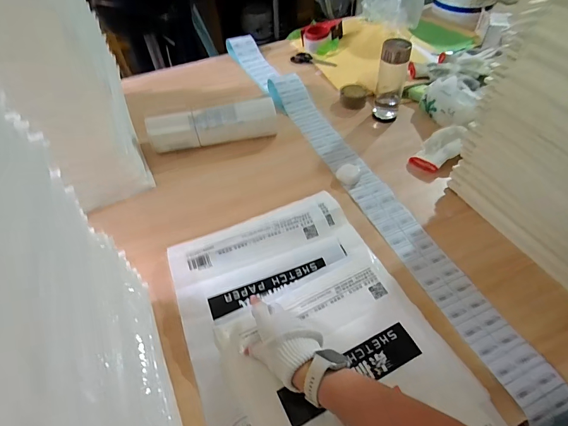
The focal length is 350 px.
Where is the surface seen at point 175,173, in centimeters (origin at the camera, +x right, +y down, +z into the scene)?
(-28.4, -10.3, 93.1)

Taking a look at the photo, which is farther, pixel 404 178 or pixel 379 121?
pixel 379 121

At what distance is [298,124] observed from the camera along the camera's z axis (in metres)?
0.897

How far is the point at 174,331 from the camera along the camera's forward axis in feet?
1.838

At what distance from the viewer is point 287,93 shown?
949 millimetres

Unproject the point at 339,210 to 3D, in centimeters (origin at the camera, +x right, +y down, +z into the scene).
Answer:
(10.6, -0.5, 67.4)

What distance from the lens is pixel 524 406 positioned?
0.473m

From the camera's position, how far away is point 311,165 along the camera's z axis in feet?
2.995

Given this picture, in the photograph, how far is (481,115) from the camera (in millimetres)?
610

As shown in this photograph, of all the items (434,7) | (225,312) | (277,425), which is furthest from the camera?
(434,7)

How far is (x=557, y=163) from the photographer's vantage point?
0.511 metres

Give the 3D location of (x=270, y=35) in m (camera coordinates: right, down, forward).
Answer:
(-0.099, -1.323, 2.619)

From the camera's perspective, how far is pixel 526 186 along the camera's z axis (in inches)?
22.66

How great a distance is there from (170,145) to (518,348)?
0.752 metres

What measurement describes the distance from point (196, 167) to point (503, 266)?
730 mm

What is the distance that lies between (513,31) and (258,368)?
0.599m

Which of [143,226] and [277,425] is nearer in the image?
[277,425]

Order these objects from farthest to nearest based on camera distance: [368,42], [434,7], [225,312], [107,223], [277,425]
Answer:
1. [434,7]
2. [368,42]
3. [107,223]
4. [225,312]
5. [277,425]

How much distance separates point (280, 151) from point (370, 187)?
28.6 cm

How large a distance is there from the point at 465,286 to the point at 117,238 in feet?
2.548

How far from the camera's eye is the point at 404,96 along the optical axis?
97.0cm

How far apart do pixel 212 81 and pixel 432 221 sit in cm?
73.5

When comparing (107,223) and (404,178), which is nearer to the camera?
(404,178)
